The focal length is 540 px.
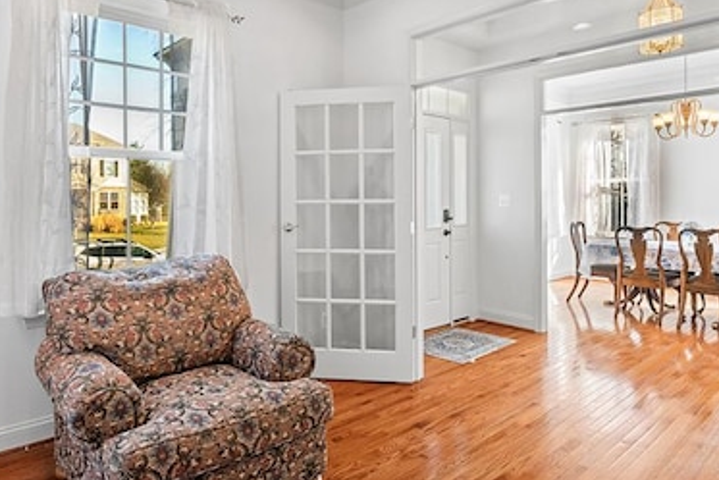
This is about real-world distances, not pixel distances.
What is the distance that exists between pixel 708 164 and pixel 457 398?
19.3 ft

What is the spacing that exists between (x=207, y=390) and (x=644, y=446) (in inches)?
84.1

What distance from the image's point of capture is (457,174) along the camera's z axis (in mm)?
5397

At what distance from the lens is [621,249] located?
234 inches

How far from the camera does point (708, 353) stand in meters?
4.61

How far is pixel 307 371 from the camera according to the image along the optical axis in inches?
96.3

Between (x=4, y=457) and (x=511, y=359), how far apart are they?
332cm

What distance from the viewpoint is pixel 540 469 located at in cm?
264

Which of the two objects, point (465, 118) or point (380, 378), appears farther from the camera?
point (465, 118)

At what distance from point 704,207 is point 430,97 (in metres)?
4.62

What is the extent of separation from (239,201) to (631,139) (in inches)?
262

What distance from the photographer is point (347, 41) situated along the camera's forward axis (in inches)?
159

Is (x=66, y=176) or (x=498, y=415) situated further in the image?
(x=498, y=415)

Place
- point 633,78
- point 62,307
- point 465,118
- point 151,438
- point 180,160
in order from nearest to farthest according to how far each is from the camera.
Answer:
point 151,438 → point 62,307 → point 180,160 → point 465,118 → point 633,78

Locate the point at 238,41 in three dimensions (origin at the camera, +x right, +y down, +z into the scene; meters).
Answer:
(-0.80, -1.30, 3.33)

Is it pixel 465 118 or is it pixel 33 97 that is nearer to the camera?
pixel 33 97

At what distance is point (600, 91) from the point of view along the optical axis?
7.32 metres

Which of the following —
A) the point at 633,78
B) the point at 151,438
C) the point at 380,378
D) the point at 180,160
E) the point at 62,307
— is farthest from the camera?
the point at 633,78

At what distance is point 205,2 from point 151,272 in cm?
164

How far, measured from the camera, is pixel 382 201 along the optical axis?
3.65m

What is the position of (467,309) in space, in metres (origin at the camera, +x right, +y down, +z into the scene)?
(1.01, 0.64, 5.55)

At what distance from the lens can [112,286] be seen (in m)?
2.34

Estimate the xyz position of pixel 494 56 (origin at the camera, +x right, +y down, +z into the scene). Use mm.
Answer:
(1292, -1818, 5369)
